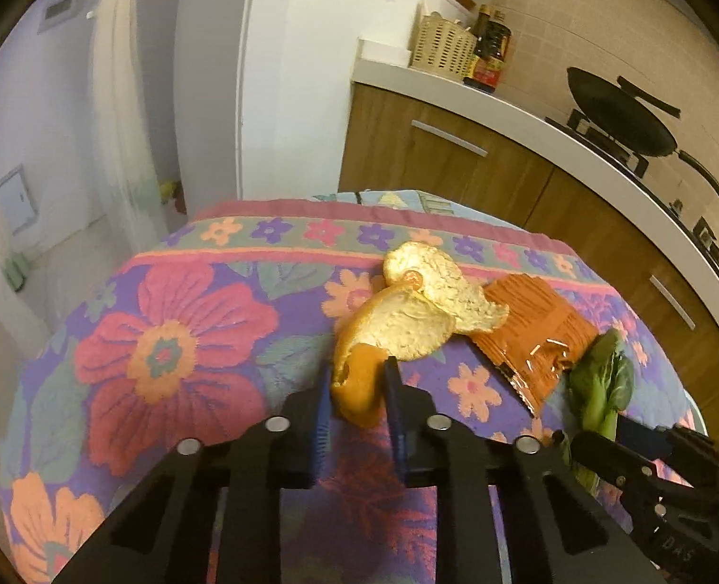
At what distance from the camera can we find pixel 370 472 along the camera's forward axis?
0.349 feet

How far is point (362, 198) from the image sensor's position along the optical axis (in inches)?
9.78

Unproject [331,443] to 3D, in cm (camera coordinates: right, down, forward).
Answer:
(-1.2, 6.5, 11.3)

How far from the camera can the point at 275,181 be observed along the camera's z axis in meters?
0.49

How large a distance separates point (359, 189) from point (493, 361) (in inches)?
21.49

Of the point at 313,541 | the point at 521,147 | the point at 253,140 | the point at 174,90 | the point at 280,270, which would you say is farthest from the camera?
the point at 174,90

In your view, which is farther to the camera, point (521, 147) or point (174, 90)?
point (174, 90)

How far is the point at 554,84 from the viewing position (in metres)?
0.58

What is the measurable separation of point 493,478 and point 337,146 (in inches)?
24.18

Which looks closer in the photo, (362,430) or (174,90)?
(362,430)

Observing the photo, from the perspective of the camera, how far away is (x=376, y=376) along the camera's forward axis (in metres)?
0.11

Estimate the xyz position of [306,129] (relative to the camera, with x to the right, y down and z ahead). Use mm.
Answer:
(-96, -294, 464)

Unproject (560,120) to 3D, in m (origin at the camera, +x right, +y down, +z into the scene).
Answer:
(0.629, -0.544, 0.635)

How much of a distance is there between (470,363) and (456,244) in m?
0.10

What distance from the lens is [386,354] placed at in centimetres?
12.6

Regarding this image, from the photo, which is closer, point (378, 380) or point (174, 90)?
point (378, 380)

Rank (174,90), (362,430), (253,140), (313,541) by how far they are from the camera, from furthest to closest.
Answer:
1. (174,90)
2. (253,140)
3. (362,430)
4. (313,541)

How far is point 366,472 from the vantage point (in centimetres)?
10.6

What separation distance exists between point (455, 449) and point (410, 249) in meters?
0.13

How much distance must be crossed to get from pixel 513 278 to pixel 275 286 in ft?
0.50

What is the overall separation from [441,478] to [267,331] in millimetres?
112

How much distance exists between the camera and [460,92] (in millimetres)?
358

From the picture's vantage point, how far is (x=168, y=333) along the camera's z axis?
13.3cm
